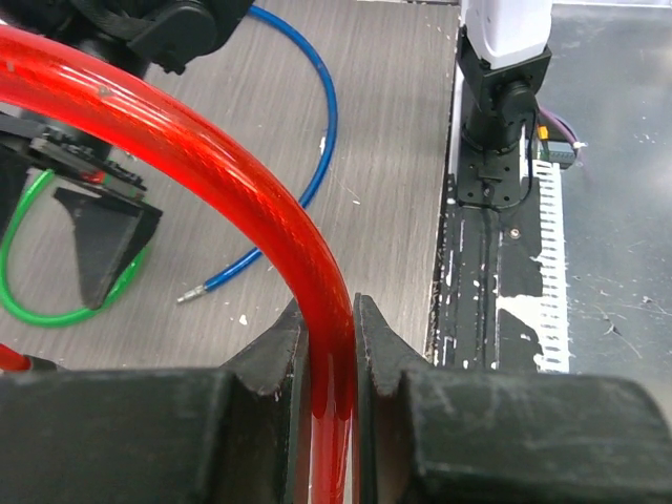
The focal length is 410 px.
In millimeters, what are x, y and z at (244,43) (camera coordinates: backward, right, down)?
(-605, -136, -310)

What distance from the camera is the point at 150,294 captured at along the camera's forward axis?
456 mm

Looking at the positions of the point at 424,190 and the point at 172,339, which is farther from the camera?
the point at 424,190

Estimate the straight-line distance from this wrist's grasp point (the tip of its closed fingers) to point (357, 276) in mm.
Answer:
300

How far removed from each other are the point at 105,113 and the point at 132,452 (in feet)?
0.21

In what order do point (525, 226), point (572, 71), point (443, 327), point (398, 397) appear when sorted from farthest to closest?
point (572, 71) → point (525, 226) → point (443, 327) → point (398, 397)

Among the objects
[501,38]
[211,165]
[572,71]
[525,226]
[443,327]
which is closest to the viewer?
[211,165]

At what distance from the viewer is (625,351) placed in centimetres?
39.7

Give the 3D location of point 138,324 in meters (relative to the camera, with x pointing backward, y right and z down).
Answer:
(-0.443, -0.215, 0.078)

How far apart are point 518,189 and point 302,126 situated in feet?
0.91

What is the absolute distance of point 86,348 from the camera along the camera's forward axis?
437 millimetres

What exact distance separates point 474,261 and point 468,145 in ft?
0.48

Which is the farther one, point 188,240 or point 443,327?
point 188,240

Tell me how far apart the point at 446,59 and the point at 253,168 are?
22.47 inches

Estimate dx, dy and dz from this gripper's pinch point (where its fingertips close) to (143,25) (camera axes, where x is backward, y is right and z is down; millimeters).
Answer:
(-98, -115, -155)

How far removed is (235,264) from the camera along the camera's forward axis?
454mm

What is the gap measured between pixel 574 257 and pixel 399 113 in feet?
0.89

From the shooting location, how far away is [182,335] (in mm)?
436

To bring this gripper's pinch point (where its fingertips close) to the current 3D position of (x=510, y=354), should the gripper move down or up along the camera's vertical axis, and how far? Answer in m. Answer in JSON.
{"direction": "down", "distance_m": 0.082}

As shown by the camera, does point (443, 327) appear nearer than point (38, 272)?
Yes

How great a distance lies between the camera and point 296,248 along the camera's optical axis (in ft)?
0.30

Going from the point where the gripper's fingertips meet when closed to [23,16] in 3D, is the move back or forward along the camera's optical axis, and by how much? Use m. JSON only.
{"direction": "forward", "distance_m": 0.088}

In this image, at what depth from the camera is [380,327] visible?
4.25 inches

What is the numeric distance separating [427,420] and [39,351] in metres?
0.53

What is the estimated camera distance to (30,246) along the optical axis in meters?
0.49

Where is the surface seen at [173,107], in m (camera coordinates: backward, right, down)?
(-0.079, -0.031, -0.028)

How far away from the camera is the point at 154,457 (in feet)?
0.10
